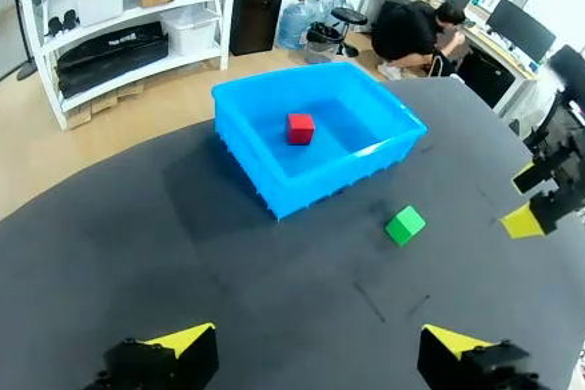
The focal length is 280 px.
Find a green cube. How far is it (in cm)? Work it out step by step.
Pixel: (405, 225)
Endpoints: (391, 237), (419, 213)
Size in the image = sqrt((419 - 391)**2 + (237 - 213)**2) = 37 px
Real size ~ 4.2 cm
Depth = focal length * real size / size in the image = 280 * 4.2 / 37 = 31.8 cm
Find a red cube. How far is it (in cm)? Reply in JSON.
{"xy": [301, 127], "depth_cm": 33.0}
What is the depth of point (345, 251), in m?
0.299
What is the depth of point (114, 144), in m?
1.110
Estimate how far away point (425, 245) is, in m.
0.331
